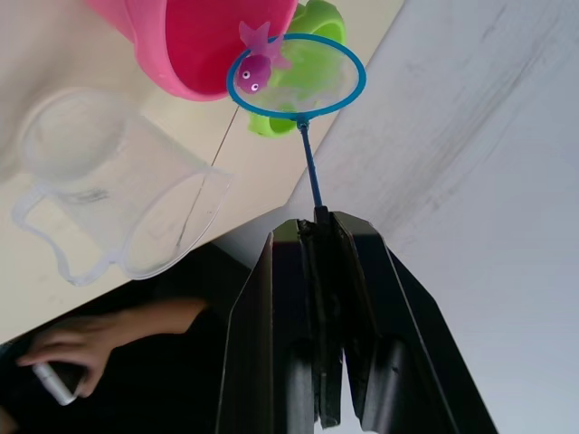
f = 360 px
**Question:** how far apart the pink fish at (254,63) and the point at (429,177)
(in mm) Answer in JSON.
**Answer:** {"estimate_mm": 629}

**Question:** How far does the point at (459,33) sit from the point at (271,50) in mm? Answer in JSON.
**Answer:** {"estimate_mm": 589}

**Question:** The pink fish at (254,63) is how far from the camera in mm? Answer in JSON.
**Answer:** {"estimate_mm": 186}

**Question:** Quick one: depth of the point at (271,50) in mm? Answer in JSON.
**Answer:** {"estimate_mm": 187}

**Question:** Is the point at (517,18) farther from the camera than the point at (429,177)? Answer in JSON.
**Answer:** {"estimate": false}

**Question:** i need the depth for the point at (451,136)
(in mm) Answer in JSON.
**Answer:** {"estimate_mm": 691}

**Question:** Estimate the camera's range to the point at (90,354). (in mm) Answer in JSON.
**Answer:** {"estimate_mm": 557}

